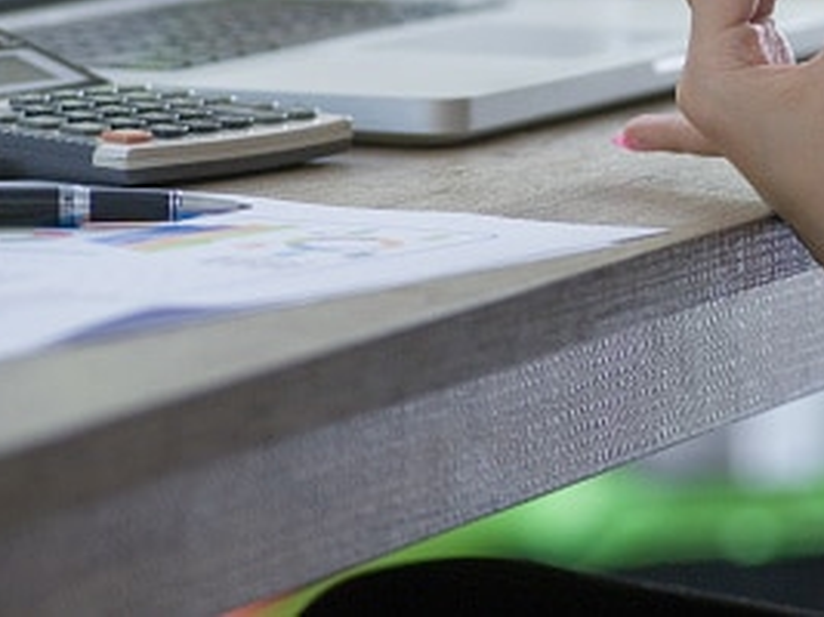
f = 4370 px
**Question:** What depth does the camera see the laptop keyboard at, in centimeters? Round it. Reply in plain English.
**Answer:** I'd say 217 cm.

